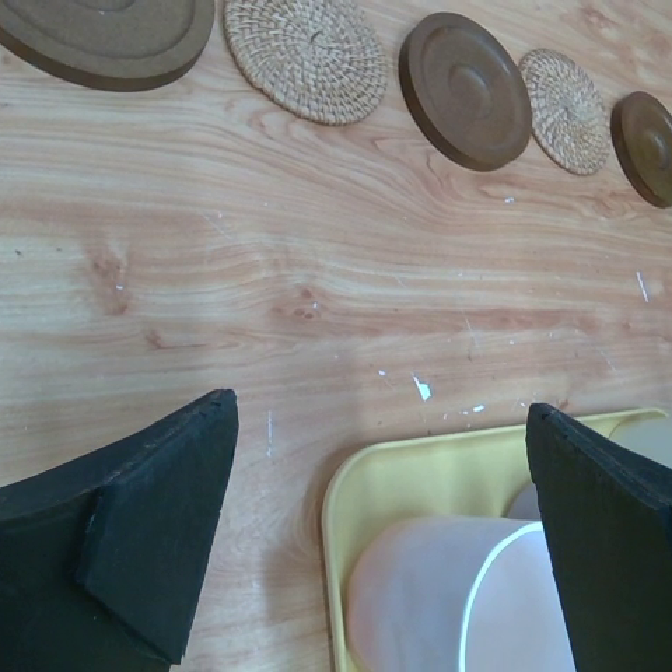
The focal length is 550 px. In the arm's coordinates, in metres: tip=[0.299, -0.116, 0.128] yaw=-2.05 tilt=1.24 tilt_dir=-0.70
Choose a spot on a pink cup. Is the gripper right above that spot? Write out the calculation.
Pink cup: at (445, 602)
Going straight down, the gripper lands at: (240, 446)
Offset right in the picture ≈ 0.055 m
Offset up in the picture ≈ -0.057 m
Picture right, in the arm's axes = (cos(yaw), sin(yaw)) = (cos(-2.05), sin(-2.05)) = (-0.461, -0.887)
Picture up, in the arm's axes = (-sin(yaw), cos(yaw)) = (0.887, -0.461)
Move = offset right * picture right + offset up * picture up = 0.055 * (-0.461, -0.887) + (-0.057) * (0.887, -0.461) = (-0.076, -0.023) m
New position = tip + move = (0.299, -0.116) + (-0.076, -0.023) = (0.223, -0.139) m
Distance to move = sqrt((-0.076)^2 + (-0.023)^2) = 0.079 m
Lined up (within 0.02 m)? 0.079 >= 0.02, so no
